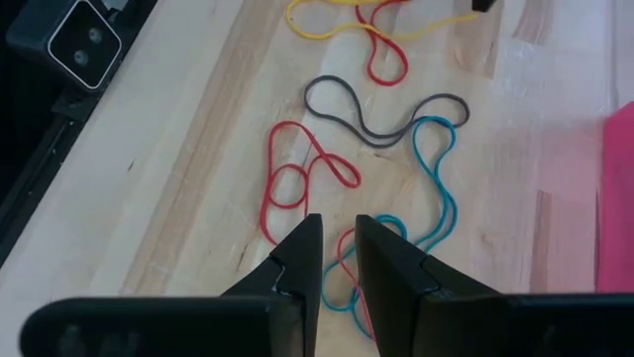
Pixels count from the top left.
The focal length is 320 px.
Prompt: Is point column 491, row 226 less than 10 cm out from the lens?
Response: No

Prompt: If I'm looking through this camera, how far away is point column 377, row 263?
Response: Approx. 8.5 cm

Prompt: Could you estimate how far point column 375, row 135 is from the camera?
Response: Approx. 23.2 cm

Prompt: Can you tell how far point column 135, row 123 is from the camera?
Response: Approx. 22.2 cm

